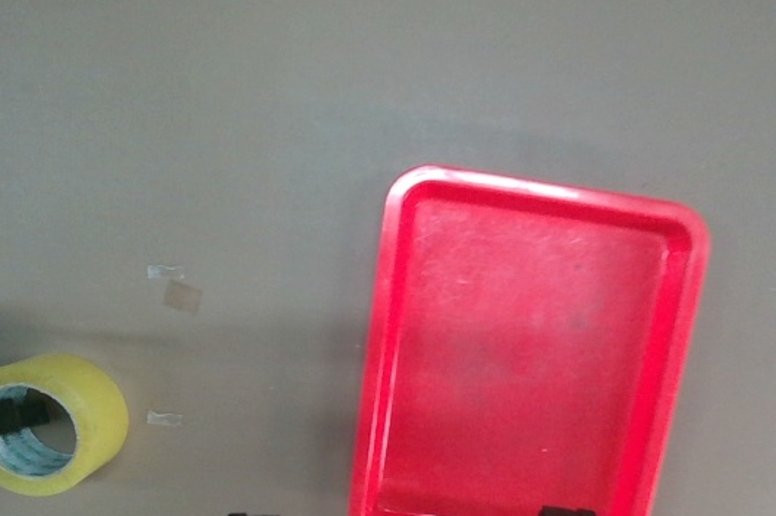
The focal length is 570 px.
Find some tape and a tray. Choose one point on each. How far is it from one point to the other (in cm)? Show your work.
Tape: at (85, 408), depth ≈ 45.1 cm
Tray: at (379, 358), depth ≈ 46.8 cm
Gap across the image ≈ 23.7 cm
Depth gap = 46.8 - 45.1 = 1.7 cm
Distance = √(gap across the image² + depth gap²) = √(23.7² + 1.7²) = 23.8 cm
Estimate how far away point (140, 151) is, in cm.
46.0
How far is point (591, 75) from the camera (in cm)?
45.8
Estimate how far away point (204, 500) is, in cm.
52.0
